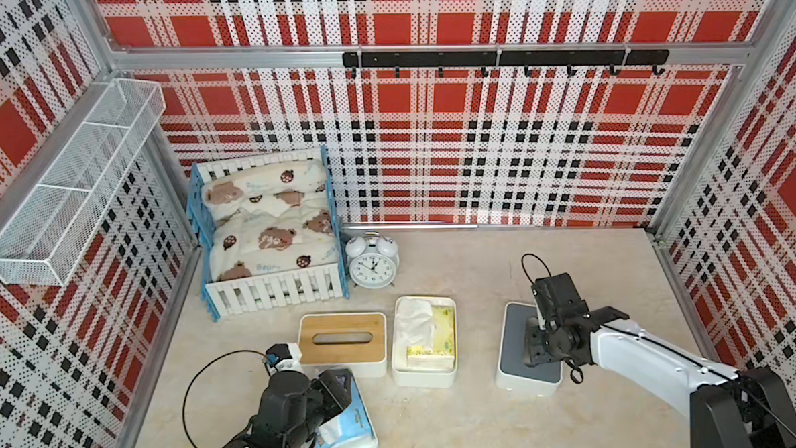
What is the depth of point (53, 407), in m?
0.79
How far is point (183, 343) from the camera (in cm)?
104.1
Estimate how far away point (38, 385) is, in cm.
75.6
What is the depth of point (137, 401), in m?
1.00
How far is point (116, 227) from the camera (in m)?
0.96
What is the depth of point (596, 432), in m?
0.91
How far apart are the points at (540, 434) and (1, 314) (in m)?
0.88
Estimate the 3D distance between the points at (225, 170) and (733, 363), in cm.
115.8
